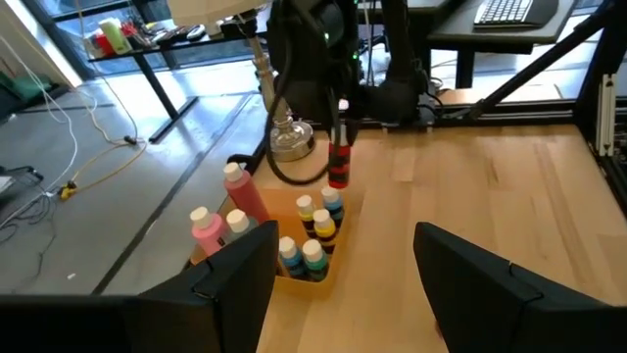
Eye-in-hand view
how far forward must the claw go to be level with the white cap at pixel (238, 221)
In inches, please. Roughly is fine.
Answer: 12 inches
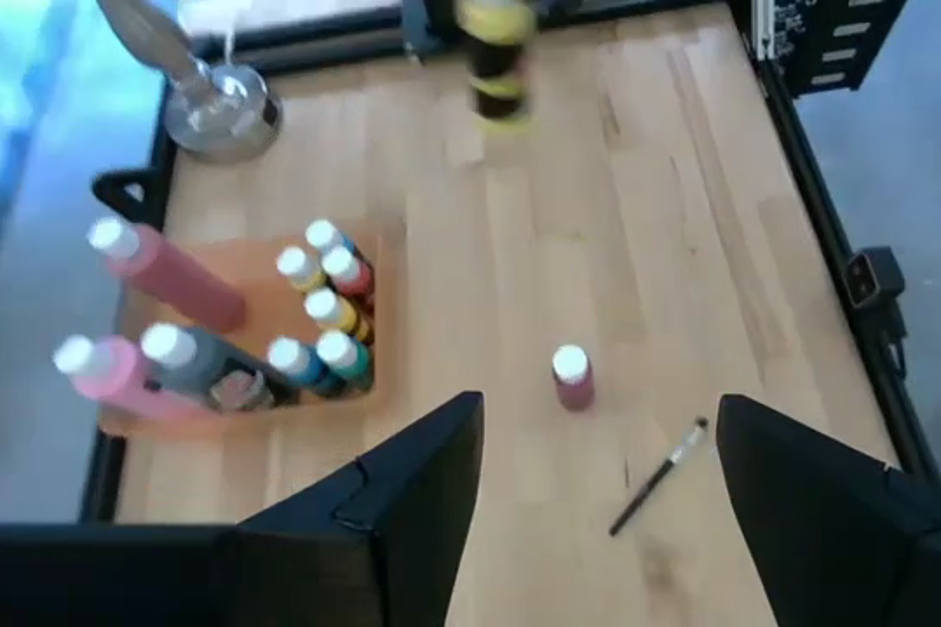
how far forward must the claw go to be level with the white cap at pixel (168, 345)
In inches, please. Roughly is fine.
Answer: 11 inches
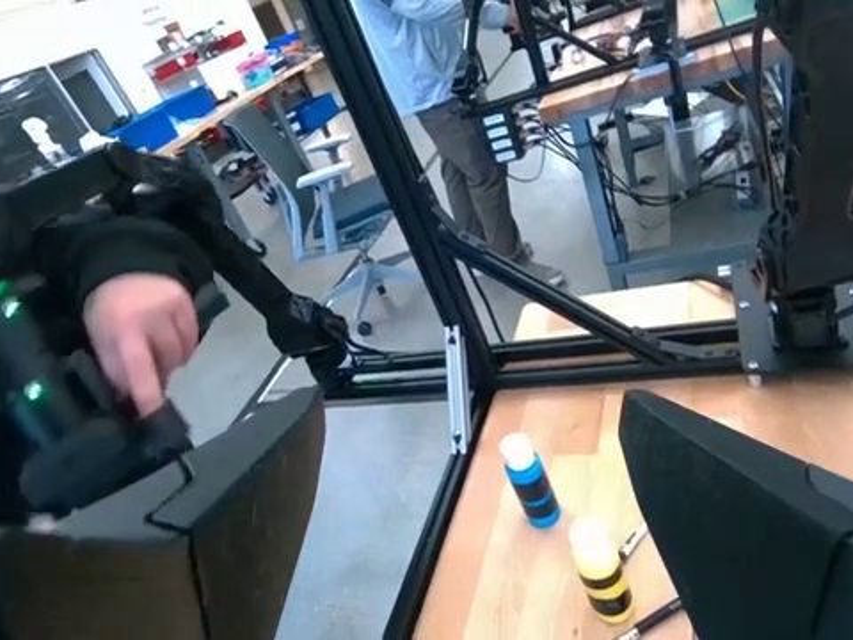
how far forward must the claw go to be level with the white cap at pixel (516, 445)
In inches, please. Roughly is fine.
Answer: 14 inches
